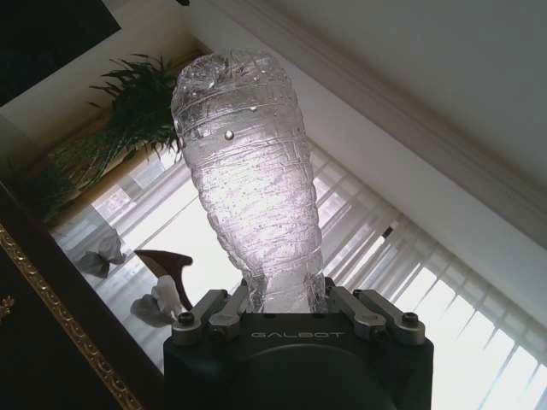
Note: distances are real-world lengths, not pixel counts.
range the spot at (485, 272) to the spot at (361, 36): 1.8 m
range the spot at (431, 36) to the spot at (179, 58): 2.3 m
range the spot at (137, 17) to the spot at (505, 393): 3.9 m
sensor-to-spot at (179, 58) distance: 3.2 m
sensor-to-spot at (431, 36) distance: 1.7 m
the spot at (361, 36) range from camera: 2.0 m
